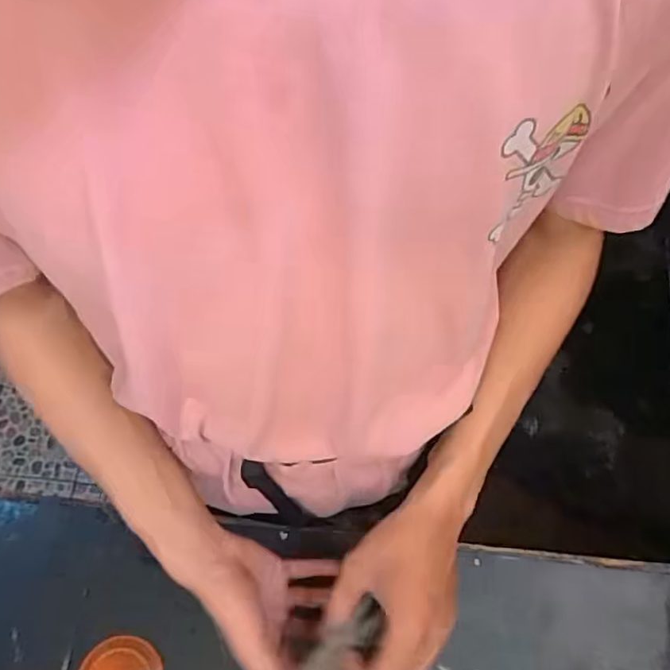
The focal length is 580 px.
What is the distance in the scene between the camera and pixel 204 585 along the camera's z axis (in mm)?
456

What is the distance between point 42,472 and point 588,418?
1.345 metres

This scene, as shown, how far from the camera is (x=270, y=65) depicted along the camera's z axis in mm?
202

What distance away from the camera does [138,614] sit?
0.593 meters

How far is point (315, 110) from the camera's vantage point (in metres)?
0.214

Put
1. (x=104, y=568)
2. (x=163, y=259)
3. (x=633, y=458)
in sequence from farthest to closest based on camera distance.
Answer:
(x=633, y=458) → (x=104, y=568) → (x=163, y=259)

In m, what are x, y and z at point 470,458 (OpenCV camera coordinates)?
(0.104, 0.095, 0.439)

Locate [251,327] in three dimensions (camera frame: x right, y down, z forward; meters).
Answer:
(-0.041, -0.003, 0.297)

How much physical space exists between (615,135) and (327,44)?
0.695ft

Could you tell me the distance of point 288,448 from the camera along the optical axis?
40.0 cm

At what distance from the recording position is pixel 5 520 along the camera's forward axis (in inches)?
25.50

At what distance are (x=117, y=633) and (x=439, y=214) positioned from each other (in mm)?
545

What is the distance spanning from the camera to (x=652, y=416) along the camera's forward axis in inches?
52.48

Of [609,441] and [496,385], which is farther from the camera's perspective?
[609,441]

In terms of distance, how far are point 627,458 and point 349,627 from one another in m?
1.108

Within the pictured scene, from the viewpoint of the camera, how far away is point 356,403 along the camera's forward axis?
0.351m

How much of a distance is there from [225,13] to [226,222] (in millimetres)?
80

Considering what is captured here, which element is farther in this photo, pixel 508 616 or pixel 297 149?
pixel 508 616

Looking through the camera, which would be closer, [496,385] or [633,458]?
[496,385]

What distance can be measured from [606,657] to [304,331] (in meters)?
0.471

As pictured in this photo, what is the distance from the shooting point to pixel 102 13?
0.187 meters

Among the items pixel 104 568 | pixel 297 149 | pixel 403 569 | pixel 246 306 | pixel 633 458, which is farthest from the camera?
pixel 633 458

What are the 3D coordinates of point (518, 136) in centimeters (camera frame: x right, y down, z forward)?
(7.9, -8.4, 24.7)
